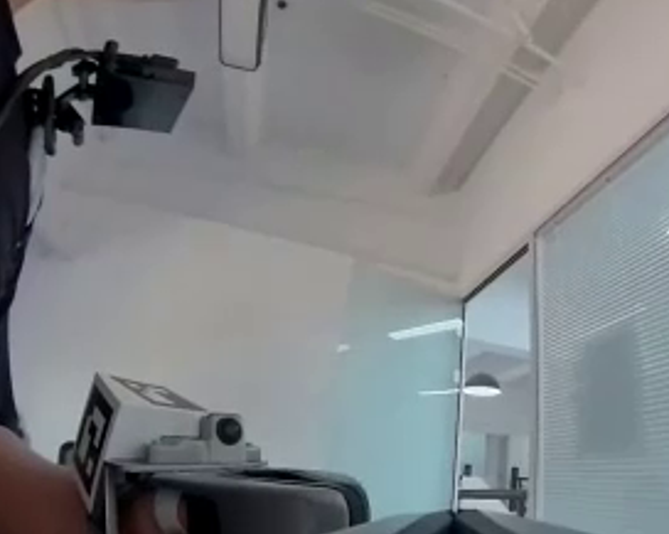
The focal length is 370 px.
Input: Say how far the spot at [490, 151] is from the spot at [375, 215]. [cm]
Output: Approximately 90.4 centimetres.
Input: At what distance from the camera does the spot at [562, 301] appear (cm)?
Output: Roughly 123.4 centimetres from the viewpoint.
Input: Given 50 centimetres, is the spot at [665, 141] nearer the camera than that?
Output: No
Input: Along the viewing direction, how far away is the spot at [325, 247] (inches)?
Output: It's about 95.0 inches away.
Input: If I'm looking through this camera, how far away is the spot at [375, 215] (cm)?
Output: Close to 260.5 centimetres.
